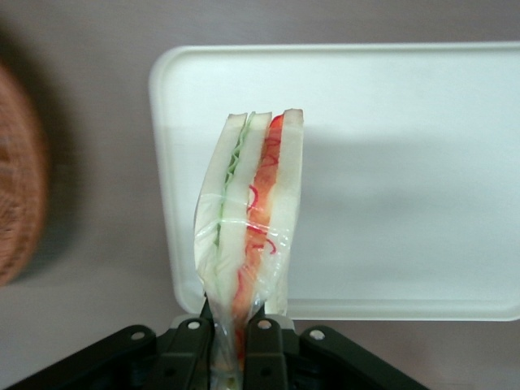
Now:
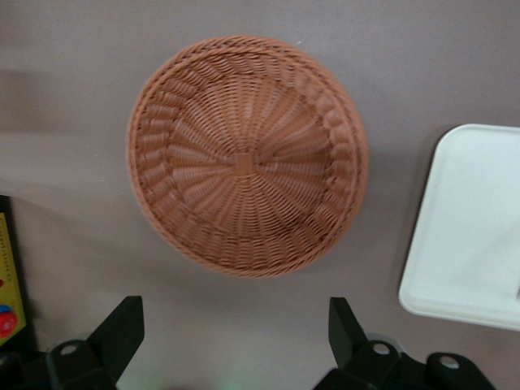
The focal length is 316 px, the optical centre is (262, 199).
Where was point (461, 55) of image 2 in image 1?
out of view
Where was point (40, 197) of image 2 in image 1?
out of view
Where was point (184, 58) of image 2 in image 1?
out of view
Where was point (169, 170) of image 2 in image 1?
out of view
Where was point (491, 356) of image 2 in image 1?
hidden
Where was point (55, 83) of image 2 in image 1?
out of view
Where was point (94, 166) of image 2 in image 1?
out of view
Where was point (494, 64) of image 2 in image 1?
out of view
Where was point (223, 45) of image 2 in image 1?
out of view
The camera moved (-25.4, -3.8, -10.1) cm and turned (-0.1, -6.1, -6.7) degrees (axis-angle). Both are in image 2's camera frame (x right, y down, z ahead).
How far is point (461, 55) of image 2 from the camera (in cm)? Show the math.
Same point in image 1: out of view, so can't triangulate
Depth by eye ≈ 34.8 cm
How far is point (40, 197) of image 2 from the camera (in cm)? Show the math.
Same point in image 1: out of view, so can't triangulate
Depth by eye ≈ 50.6 cm
